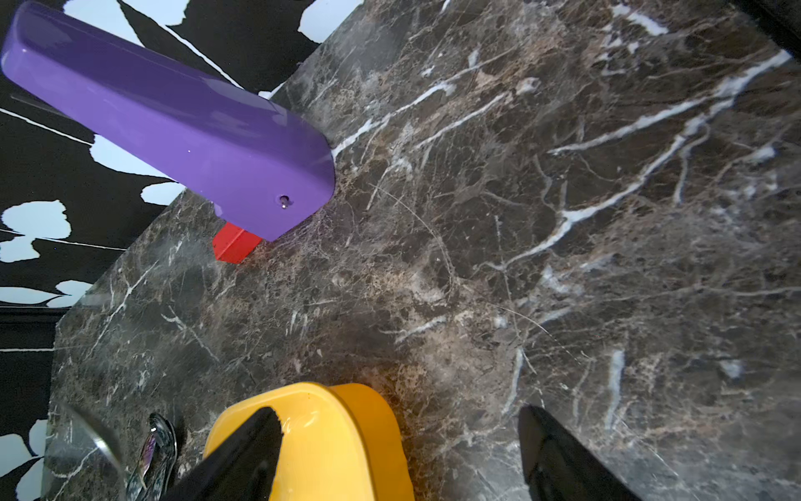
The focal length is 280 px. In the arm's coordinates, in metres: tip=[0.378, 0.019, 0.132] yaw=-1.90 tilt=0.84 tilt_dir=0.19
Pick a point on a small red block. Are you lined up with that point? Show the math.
Small red block: pixel (235, 242)
Spot straight below the gripper: (481, 373)
Error right in the picture ≈ -0.261 m
Error up in the picture ≈ 0.117 m
Picture right, in the arm's axes = (cos(yaw), sin(yaw)) = (cos(-1.90), sin(-1.90)) = (-0.323, -0.946)
Picture up, in the arm's axes = (-sin(yaw), cos(yaw)) = (0.946, -0.323)
Move = error right × picture right + error up × picture up = -0.261 × (-0.323, -0.946) + 0.117 × (0.946, -0.323) = (0.195, 0.209) m
Target = tip + move = (0.378, 0.019) + (0.195, 0.209) = (0.573, 0.228) m
Distance to move = √(0.195² + 0.209²) = 0.286 m
Lined up (within 0.02 m)? 0.286 ≥ 0.02, so no
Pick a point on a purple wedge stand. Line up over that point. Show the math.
Purple wedge stand: pixel (243, 152)
Spot straight below the gripper: (481, 373)
Error right in the picture ≈ -0.153 m
Error up in the picture ≈ 0.155 m
Picture right, in the arm's axes = (cos(yaw), sin(yaw)) = (cos(-1.90), sin(-1.90)) = (-0.323, -0.946)
Picture up, in the arm's axes = (-sin(yaw), cos(yaw)) = (0.946, -0.323)
Move = error right × picture right + error up × picture up = -0.153 × (-0.323, -0.946) + 0.155 × (0.946, -0.323) = (0.196, 0.095) m
Target = tip + move = (0.378, 0.019) + (0.196, 0.095) = (0.574, 0.114) m
Distance to move = √(0.196² + 0.095²) = 0.218 m
Lined up before the move (within 0.02 m)? 0.218 ≥ 0.02, so no
